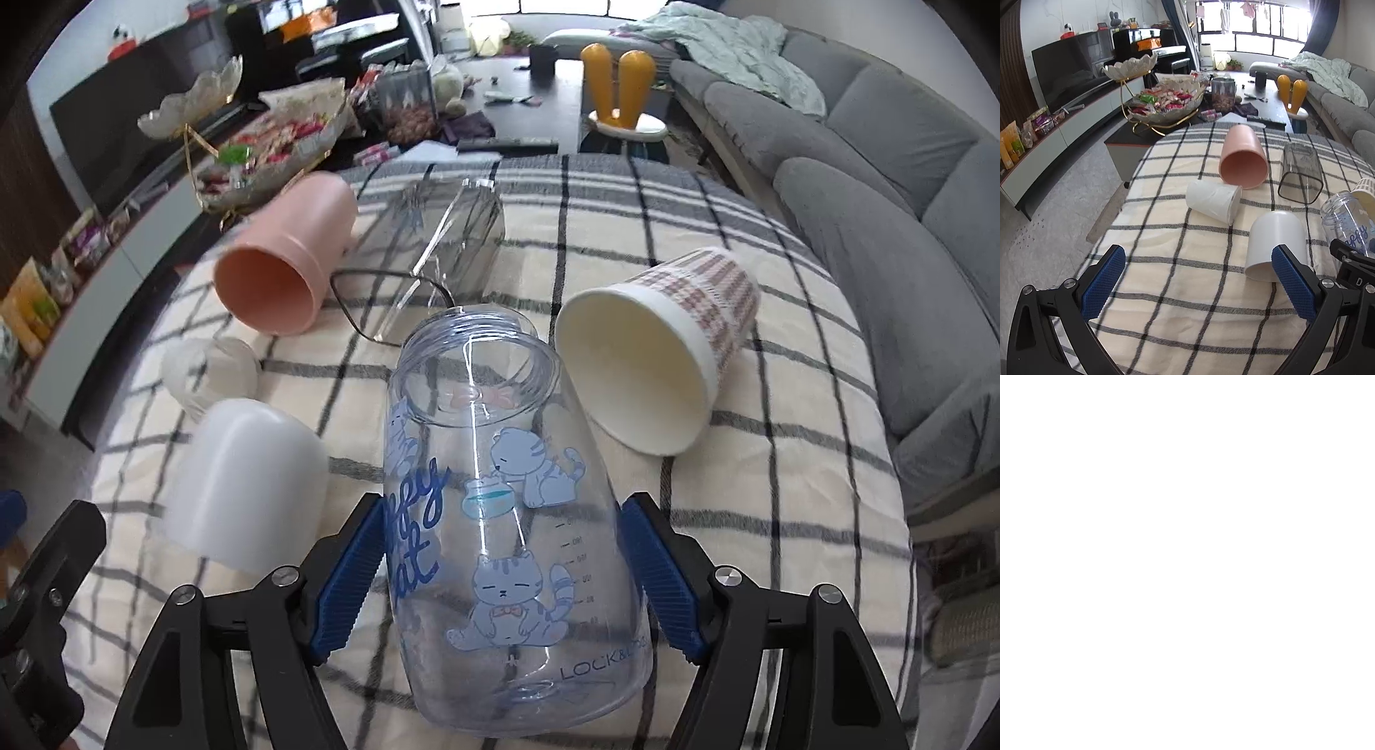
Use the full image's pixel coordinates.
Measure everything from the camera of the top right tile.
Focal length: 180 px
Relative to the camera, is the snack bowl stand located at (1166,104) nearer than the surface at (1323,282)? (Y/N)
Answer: N
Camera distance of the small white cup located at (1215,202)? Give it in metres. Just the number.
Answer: 0.208
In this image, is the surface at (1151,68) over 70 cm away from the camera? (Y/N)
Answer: N
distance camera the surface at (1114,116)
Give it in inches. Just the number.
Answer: 73.9
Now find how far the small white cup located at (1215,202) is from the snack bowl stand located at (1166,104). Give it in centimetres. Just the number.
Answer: 48.3
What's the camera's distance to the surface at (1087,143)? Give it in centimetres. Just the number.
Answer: 152.9
